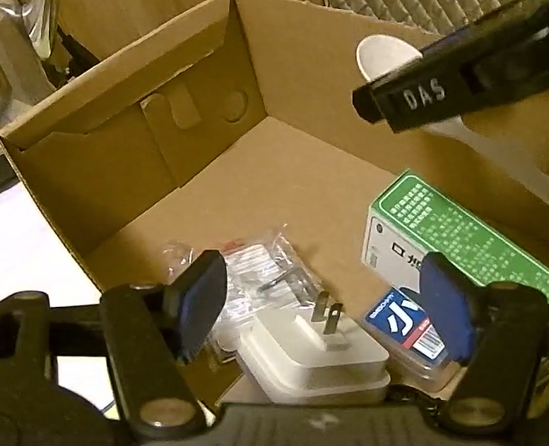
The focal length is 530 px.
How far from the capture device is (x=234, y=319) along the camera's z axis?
29.5 cm

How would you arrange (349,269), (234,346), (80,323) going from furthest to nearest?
(349,269) > (234,346) > (80,323)

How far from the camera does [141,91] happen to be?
0.361 m

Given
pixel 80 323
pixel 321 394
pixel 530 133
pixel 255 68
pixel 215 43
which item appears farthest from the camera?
pixel 255 68

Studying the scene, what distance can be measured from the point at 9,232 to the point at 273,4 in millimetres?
308

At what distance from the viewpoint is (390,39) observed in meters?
0.239

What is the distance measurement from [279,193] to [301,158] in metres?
0.039

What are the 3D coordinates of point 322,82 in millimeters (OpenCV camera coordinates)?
(34, -101, 371)

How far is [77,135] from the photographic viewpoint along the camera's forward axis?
1.130 feet

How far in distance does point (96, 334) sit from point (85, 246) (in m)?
0.320

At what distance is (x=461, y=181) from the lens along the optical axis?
33.0 cm

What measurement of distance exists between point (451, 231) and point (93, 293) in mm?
263

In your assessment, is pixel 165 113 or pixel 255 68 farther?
pixel 255 68

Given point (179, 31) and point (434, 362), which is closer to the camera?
point (434, 362)

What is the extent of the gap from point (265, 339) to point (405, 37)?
0.586 feet

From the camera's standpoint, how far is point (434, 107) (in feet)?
0.531

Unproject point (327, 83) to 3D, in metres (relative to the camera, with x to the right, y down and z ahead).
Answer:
(0.037, -0.099, 0.365)

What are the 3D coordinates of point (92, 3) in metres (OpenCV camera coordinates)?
(-0.248, -0.281, 0.627)

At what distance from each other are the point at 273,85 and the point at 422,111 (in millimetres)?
271

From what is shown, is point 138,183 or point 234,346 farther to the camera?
point 138,183

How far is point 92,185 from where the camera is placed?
37.2 cm

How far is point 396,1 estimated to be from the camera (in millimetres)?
701

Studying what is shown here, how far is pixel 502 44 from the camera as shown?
135mm
